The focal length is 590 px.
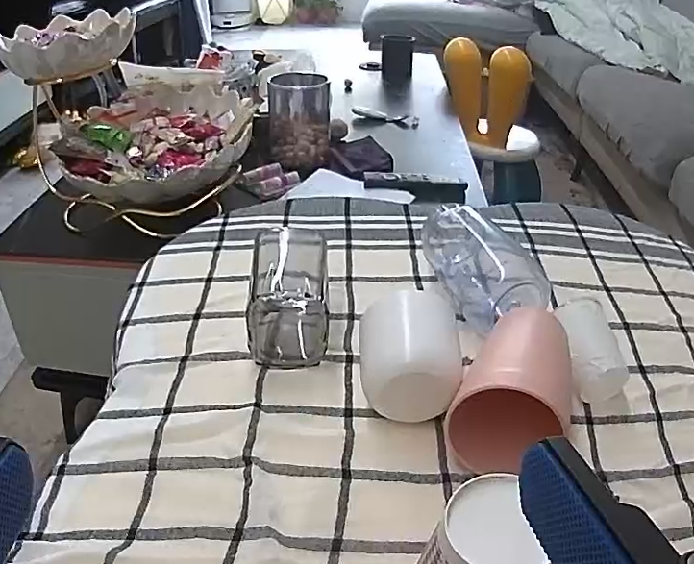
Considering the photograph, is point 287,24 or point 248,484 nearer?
point 248,484

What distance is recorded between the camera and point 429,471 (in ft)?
1.137

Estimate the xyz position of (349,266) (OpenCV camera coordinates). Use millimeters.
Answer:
(2, -14, 529)

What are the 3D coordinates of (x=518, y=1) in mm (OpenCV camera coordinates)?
(790, -1228, 2337)

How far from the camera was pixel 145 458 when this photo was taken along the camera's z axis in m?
0.338

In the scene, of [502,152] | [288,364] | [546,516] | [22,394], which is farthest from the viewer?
[502,152]

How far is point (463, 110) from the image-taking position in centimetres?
145.3

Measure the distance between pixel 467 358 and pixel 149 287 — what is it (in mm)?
272

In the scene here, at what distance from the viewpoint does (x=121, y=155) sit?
72.3 centimetres

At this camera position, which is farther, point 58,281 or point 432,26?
point 432,26

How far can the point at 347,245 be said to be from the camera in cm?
55.6

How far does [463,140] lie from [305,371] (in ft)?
2.530

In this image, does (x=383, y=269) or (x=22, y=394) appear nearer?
(x=383, y=269)

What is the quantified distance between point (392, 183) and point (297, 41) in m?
3.247

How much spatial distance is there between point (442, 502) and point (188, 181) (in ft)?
1.659

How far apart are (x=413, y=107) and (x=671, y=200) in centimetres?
62.0

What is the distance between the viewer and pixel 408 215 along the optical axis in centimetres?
61.1

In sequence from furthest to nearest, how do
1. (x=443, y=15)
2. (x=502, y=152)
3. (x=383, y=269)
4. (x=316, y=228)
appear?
(x=443, y=15) → (x=502, y=152) → (x=316, y=228) → (x=383, y=269)

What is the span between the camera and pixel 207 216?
0.778 m

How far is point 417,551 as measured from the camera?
0.297 m

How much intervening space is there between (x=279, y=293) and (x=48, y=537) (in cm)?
21.2

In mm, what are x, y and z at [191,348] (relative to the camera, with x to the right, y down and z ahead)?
(-115, 50, 427)

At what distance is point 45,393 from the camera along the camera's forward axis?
101.3 cm
